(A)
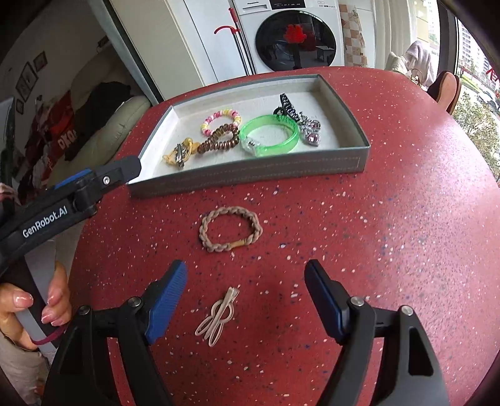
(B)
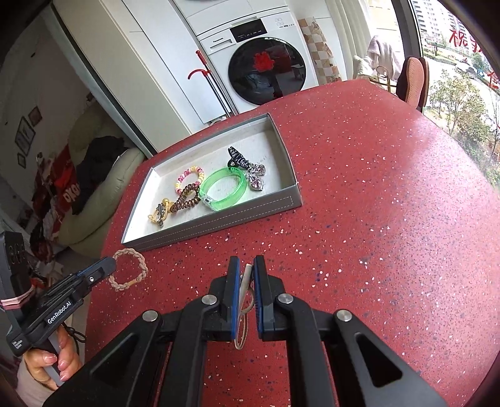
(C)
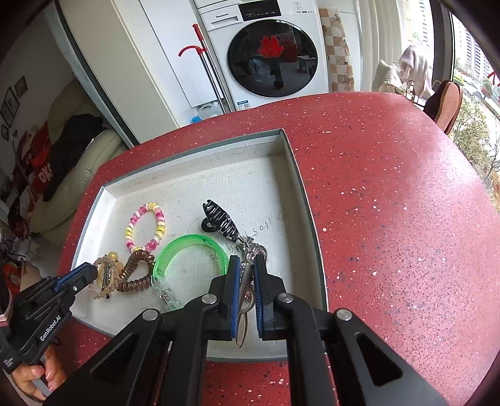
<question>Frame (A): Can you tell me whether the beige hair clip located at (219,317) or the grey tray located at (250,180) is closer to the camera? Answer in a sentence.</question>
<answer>Between the beige hair clip located at (219,317) and the grey tray located at (250,180), the one that comes first in depth is the beige hair clip.</answer>
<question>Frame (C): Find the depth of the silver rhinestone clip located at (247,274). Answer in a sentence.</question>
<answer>Judging by eye, the silver rhinestone clip located at (247,274) is 0.123 m from the camera.</answer>
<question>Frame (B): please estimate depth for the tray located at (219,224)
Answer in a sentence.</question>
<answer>Seen from the camera, the tray located at (219,224) lies at a depth of 0.238 m.</answer>
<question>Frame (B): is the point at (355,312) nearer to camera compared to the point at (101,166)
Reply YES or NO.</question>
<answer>YES.</answer>
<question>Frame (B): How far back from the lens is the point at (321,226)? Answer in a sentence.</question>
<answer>The estimated depth of the point at (321,226) from the camera is 0.195 m.</answer>
